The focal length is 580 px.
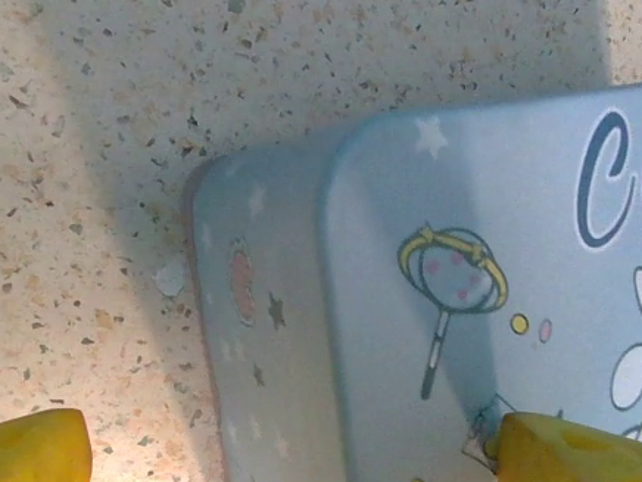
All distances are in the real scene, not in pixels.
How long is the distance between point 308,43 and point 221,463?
114 mm

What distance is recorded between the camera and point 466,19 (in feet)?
0.592

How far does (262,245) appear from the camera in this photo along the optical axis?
97 mm

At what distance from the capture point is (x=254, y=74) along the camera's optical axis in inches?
5.79

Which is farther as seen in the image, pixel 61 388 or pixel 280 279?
pixel 61 388

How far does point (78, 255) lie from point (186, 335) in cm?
3.3

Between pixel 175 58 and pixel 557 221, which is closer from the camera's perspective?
pixel 557 221

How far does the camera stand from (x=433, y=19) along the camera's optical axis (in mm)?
174

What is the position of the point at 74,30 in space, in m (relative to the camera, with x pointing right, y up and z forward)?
(-0.056, 0.048, 0.125)

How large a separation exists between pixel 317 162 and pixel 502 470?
5.7cm

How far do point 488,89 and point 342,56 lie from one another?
0.055 m

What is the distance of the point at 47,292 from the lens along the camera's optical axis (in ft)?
0.414

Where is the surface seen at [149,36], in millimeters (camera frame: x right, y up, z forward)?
(-41, 49, 133)

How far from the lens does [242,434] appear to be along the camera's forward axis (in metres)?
0.129

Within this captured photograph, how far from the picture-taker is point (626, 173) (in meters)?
0.102

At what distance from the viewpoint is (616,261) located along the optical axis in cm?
10.4

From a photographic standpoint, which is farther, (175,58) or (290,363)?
(175,58)

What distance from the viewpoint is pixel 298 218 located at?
0.083 meters

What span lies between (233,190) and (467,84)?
104 millimetres

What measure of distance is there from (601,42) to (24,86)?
0.637ft

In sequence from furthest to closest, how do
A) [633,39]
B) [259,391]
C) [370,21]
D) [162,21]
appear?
[633,39] → [370,21] → [162,21] → [259,391]

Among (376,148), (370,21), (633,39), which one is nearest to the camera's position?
(376,148)

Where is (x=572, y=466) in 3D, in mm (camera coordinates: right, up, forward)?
(31, -28, 73)
